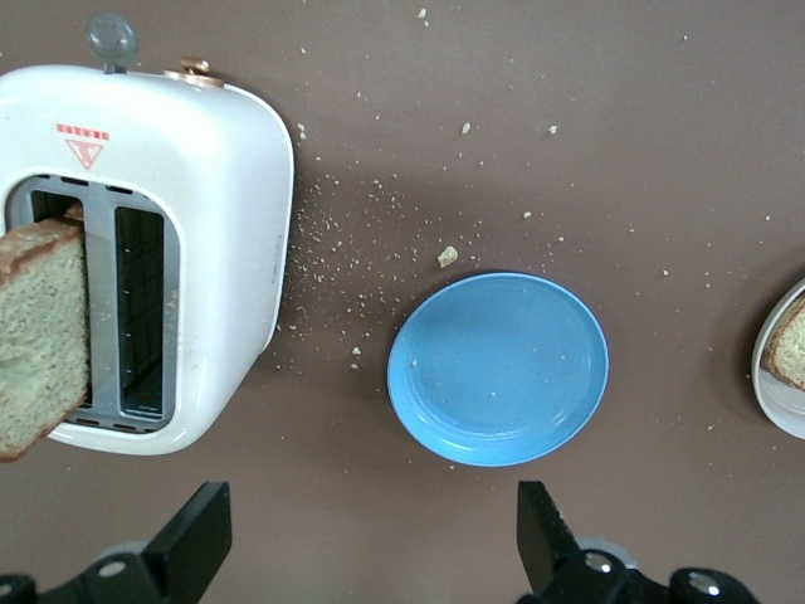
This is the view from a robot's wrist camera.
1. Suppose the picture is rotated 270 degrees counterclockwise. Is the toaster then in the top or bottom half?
top
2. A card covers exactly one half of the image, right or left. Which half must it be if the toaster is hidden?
left
